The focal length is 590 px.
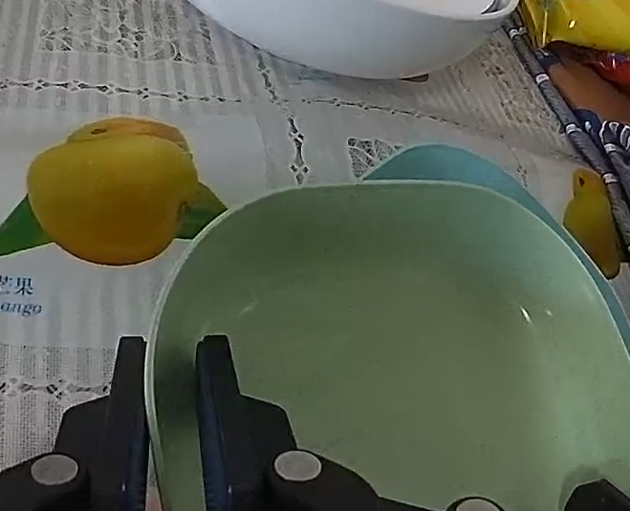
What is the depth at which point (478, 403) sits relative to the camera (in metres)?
0.163

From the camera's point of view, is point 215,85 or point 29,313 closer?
point 29,313

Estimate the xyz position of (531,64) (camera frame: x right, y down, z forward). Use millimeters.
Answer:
(147, -118, 354)

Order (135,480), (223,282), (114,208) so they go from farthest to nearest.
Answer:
(114,208)
(223,282)
(135,480)

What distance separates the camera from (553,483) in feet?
0.521

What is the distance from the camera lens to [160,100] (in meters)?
0.214

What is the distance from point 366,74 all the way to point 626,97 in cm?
26.6

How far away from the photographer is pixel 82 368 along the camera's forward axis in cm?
15.5

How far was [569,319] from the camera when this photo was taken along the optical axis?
0.173 m

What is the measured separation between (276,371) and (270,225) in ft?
0.115

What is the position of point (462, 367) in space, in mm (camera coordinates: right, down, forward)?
(44, 32, 166)

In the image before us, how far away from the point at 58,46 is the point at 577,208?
0.260m

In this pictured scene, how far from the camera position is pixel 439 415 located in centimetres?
15.7

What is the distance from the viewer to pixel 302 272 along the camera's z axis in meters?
0.152

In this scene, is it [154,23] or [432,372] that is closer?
[432,372]

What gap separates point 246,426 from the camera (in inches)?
3.62

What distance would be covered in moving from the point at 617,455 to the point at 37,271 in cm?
18.3

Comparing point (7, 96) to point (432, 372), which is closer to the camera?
point (432, 372)

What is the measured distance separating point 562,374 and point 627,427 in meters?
0.028

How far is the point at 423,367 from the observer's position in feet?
0.529

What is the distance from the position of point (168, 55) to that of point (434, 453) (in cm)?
18.2

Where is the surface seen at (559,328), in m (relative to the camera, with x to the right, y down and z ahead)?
(0.078, 0.023, 0.174)

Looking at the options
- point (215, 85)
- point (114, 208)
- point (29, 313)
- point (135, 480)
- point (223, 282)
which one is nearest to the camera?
point (135, 480)
